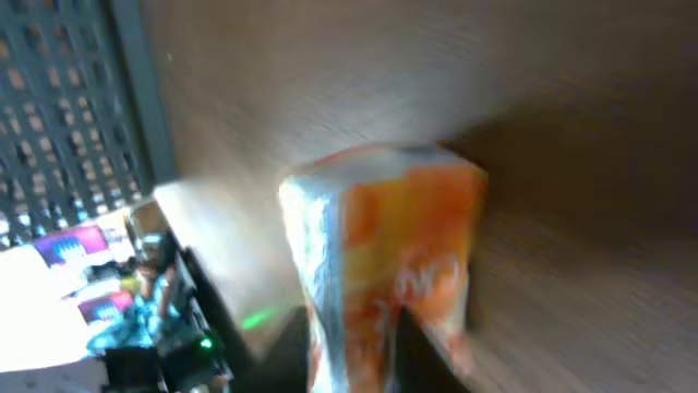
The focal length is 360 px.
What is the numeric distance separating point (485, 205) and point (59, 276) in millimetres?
2779

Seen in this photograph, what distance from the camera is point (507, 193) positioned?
0.321 ft

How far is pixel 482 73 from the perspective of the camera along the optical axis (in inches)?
3.73

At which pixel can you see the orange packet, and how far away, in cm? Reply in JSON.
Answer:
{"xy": [394, 251], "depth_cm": 8.5}

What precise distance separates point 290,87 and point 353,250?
0.407ft

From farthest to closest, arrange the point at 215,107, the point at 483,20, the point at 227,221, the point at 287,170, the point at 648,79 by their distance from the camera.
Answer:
the point at 227,221 > the point at 215,107 > the point at 287,170 > the point at 483,20 > the point at 648,79

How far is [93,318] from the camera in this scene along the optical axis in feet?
7.146

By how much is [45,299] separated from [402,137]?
2.873m

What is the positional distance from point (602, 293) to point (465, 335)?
5.3cm

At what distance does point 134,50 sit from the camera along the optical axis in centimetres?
40.1

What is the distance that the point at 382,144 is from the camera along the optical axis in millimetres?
135

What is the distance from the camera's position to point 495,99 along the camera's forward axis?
0.094 meters

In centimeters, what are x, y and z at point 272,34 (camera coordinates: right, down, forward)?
(-3.8, -8.2, 18.0)

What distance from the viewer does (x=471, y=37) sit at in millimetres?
94

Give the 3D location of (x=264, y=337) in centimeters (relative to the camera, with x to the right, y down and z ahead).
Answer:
(-8.3, 14.5, 35.8)

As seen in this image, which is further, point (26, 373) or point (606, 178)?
point (26, 373)

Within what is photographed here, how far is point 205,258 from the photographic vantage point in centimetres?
50.6

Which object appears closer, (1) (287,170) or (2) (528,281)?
(2) (528,281)
